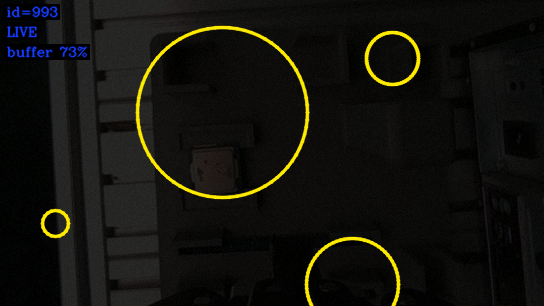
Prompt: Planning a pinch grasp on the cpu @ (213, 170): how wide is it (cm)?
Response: ~3.6 centimetres

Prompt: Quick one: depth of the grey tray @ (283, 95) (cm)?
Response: ~32.9 centimetres

